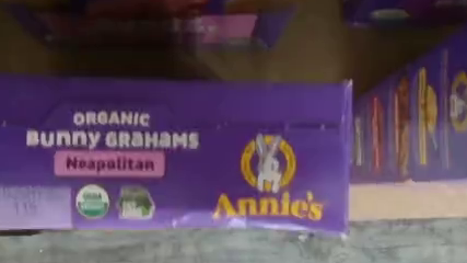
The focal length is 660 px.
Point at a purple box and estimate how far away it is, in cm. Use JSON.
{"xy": [2, 152], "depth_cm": 19.1}
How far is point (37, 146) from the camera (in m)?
0.191
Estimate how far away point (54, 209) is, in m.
0.189
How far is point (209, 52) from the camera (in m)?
0.382
